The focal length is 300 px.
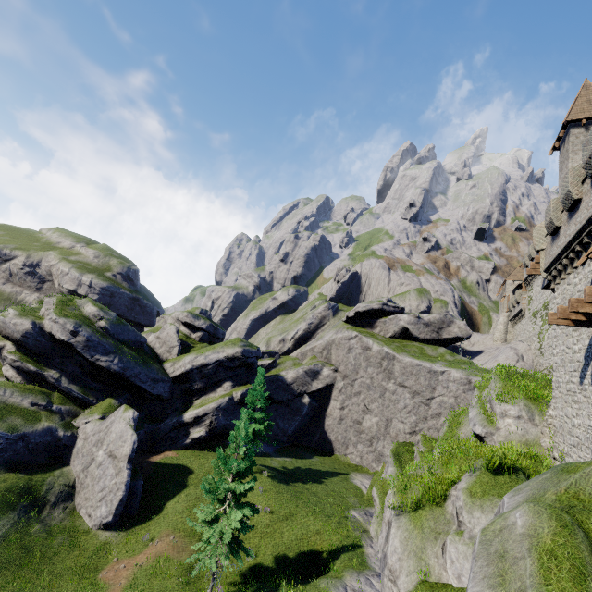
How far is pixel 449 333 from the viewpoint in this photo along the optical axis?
46.9 m

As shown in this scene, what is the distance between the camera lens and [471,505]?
43.7ft

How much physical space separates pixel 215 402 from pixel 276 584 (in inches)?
765

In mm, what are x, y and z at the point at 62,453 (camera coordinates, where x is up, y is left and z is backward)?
(-15169, 22464, -28469)

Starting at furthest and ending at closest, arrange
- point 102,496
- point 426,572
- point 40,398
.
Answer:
point 40,398, point 102,496, point 426,572

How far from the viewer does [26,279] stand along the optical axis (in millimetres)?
51781

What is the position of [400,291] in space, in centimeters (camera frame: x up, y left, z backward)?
(94, -2355, -6700)

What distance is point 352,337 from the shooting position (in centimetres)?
4469

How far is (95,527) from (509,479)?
29411 mm

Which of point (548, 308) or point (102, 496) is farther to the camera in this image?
point (548, 308)

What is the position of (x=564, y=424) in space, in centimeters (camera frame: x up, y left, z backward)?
(-675, -1416, -1559)

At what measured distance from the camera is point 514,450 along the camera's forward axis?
17.0 meters

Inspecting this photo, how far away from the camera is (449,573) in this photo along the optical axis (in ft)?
38.8

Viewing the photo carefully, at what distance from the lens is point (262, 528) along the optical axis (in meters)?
24.3

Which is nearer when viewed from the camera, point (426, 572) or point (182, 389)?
point (426, 572)

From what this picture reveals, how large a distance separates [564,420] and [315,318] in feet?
150

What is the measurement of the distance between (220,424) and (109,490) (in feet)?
40.1

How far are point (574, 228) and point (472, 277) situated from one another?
223ft

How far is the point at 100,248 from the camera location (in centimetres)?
6256

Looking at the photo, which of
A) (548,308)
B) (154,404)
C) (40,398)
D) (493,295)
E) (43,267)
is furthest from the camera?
(493,295)

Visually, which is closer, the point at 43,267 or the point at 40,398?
the point at 40,398

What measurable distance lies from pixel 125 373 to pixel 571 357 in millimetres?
37323

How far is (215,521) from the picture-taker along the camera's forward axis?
18.9m
